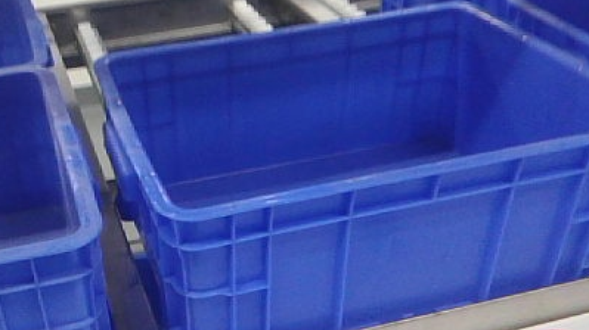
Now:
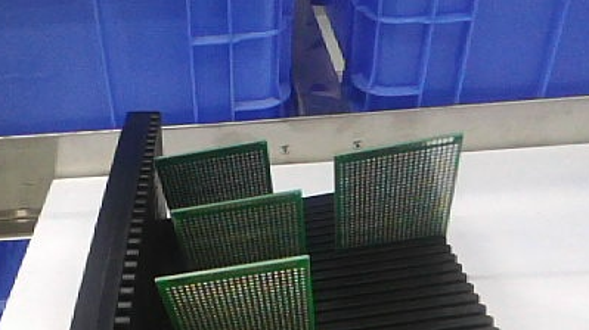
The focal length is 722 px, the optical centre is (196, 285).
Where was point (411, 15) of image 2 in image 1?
[214, 288]
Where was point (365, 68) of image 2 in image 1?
[181, 325]
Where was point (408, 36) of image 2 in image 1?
[215, 303]
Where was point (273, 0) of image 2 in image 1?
[86, 297]
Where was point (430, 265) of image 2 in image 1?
out of view
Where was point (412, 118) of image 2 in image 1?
out of view
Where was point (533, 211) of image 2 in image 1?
out of view
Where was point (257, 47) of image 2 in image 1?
out of view
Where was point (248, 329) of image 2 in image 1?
out of view
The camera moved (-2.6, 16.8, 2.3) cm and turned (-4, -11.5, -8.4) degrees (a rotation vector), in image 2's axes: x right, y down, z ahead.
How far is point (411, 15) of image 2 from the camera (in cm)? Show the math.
Same point in image 1: (214, 288)
Lens distortion: small
With the camera's turn undone = (214, 288) rotated by (4, 11.5, 8.4) degrees = (365, 250)
Shift in y = 250 - 15 = 235 px
Pixels from centre = 250 - 285 = -35 px
Depth = (focal length * move down - pixels from centre * move ahead) / shift = (722 * 16.8 - (-35) * 2.3) / 235 = (12129.6 - (-80.5)) / 235 = 12210.1 / 235 = 52.0 cm
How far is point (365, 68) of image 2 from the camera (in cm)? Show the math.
Same point in image 1: (181, 325)
Lens distortion: small
With the camera's turn undone = (181, 325) rotated by (4, 11.5, 8.4) degrees = (325, 283)
Shift in y = 283 - 68 = 215 px
Pixels from centre = 283 - 285 = -2 px
Depth = (focal length * move down - pixels from centre * move ahead) / shift = (722 * 16.8 - (-2) * 2.3) / 215 = (12129.6 - (-4.6)) / 215 = 12134.2 / 215 = 56.4 cm
